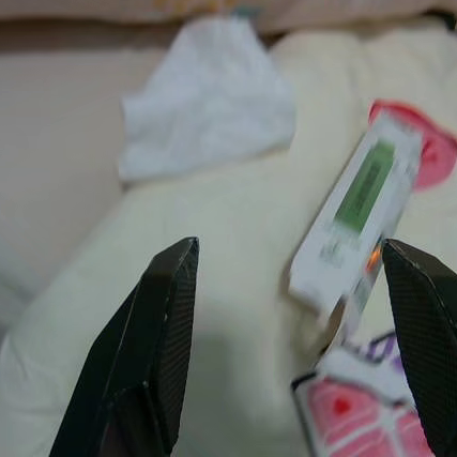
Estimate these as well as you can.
Out of the white tissue and the green label, which is bigger in real life?
the white tissue

In the camera image, is the green label up or down from the white tissue?
down

To place the green label at the horizontal centre of the image, should we move it left or right?
left

From the viewpoint of the camera, is the green label to the right or left of the white tissue?
right

